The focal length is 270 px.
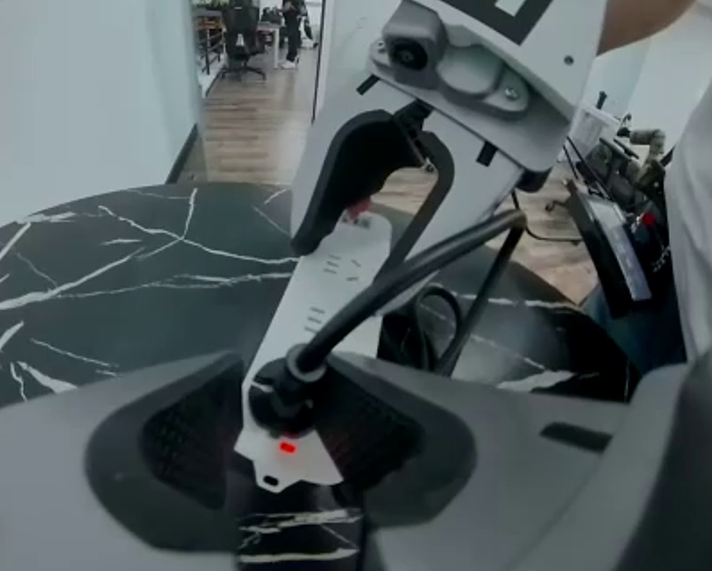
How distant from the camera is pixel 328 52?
4.690ft

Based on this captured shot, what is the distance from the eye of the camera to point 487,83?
0.299 feet

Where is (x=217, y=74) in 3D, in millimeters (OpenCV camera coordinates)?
(-1524, -2500, 2274)

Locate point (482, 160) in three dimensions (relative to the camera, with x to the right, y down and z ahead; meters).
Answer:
(0.057, -0.051, 0.111)

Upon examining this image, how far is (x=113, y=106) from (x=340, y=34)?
160.8 cm

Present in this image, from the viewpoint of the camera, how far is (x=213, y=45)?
6.911 feet

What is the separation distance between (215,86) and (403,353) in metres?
3.509

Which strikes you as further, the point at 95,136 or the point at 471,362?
the point at 95,136

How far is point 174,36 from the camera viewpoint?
2.610ft

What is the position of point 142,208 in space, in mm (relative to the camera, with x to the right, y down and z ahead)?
(-193, -64, 188)

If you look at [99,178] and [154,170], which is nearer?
[99,178]

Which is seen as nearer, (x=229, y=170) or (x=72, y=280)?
(x=72, y=280)

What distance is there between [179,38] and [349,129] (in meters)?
1.711

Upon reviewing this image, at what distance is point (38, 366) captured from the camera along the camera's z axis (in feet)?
0.304

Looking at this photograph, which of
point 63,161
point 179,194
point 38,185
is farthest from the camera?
point 63,161

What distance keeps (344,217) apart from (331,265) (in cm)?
4.5

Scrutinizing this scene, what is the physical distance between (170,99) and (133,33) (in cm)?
47.1

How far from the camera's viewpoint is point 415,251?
12.6cm

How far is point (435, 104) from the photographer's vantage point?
112 millimetres

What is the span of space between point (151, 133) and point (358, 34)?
5.117 feet

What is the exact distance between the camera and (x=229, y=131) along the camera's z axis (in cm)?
170.1

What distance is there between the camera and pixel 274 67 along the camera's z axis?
9.134ft

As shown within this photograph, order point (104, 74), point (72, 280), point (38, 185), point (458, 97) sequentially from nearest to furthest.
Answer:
point (458, 97), point (72, 280), point (38, 185), point (104, 74)
